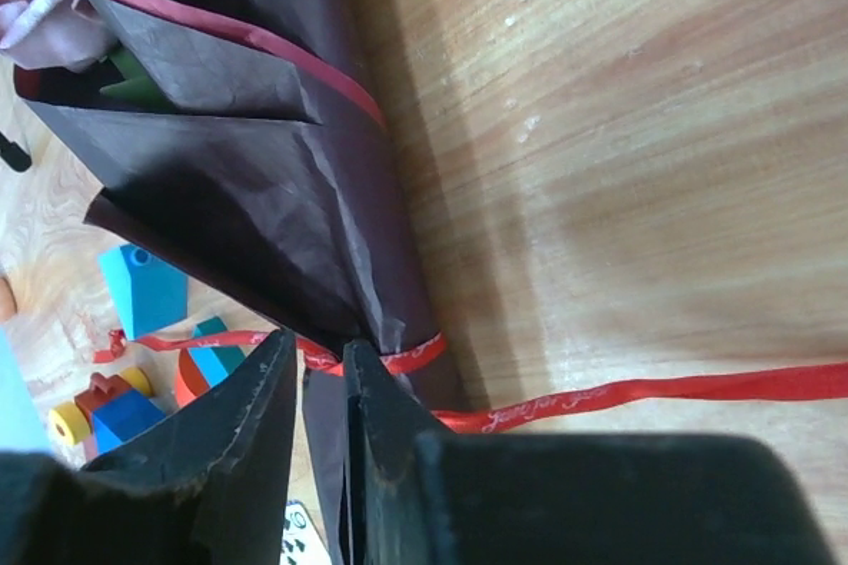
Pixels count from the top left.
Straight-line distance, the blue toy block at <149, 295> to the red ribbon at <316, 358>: 152 mm.
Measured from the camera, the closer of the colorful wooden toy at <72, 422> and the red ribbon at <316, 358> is the red ribbon.
